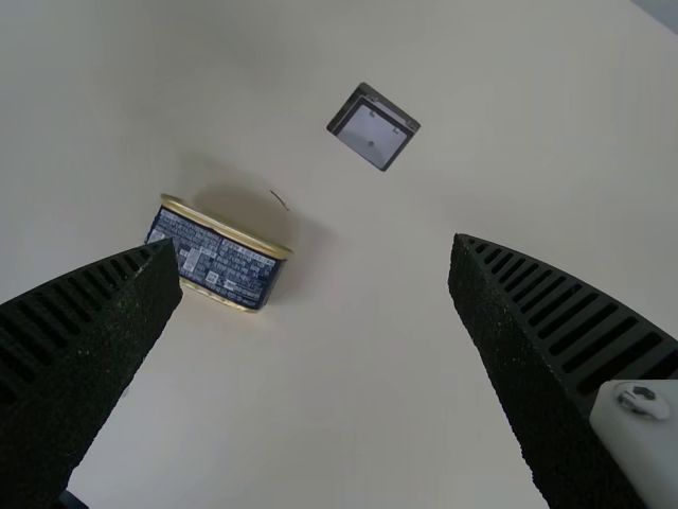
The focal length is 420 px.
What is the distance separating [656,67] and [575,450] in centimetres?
40.3

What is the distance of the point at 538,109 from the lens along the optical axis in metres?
0.340

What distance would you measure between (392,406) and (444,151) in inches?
8.21

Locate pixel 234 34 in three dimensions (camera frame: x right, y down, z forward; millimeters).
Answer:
(-86, -180, 339)

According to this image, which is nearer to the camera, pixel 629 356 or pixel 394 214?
pixel 629 356

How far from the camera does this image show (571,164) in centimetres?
33.8

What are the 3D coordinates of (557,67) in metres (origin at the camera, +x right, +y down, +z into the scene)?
(0.181, -0.155, 0.342)

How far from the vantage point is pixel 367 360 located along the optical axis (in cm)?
32.8

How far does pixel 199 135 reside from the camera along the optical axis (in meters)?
0.334

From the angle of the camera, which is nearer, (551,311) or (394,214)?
(551,311)

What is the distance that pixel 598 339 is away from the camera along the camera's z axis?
0.075 m

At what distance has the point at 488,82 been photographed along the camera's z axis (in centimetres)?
34.1

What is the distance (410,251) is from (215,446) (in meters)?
0.216

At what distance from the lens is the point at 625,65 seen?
1.125 ft

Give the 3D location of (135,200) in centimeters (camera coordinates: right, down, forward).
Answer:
(-16.4, -4.2, 33.0)

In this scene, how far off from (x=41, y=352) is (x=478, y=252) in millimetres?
101

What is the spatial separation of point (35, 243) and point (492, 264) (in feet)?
1.176

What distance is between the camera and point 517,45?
343 mm

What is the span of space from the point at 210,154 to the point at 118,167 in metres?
0.075

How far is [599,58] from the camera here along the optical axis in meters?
0.343
